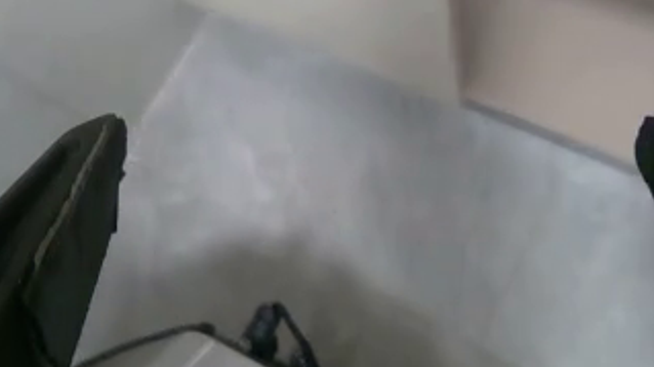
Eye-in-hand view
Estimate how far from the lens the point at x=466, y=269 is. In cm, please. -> approximately 81.4 cm
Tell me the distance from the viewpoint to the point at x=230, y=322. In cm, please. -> approximately 89.5 cm
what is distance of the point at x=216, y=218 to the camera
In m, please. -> approximately 0.934 m
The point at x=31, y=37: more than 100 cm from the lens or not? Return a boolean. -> false
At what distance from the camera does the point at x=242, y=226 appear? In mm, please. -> approximately 920 mm
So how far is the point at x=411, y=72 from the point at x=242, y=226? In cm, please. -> approximately 36.6 cm
